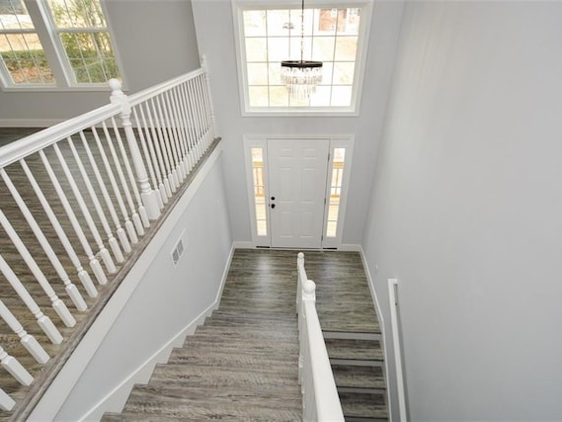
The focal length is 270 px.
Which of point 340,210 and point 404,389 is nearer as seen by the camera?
point 404,389

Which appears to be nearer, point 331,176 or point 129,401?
point 129,401

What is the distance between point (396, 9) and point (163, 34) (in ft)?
9.77

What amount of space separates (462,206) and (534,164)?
1.92ft

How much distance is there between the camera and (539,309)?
1.13 m

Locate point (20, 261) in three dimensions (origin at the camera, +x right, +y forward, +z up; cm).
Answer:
(-176, 182, -34)

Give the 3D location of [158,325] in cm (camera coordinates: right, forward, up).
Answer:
(-103, 229, -96)

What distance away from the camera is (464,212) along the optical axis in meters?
1.73

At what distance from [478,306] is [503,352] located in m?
0.25

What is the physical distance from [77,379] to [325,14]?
4.12 m

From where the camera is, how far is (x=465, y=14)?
1826 millimetres

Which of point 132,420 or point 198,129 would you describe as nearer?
point 132,420

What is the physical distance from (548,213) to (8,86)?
20.7ft

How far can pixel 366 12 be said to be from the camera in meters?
3.19

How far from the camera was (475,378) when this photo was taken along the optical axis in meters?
1.52

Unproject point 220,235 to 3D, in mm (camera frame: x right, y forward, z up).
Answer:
(-931, 4216, -381)

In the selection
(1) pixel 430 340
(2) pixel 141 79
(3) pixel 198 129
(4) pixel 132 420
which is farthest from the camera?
(2) pixel 141 79

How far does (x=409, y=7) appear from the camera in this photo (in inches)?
116

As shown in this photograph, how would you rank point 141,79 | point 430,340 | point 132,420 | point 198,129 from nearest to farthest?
point 132,420 < point 430,340 < point 198,129 < point 141,79

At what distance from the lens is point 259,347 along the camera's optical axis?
274 centimetres

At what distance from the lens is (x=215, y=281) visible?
3.98 m

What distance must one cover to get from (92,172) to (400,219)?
3.47 meters

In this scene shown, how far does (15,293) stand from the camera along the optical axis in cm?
162
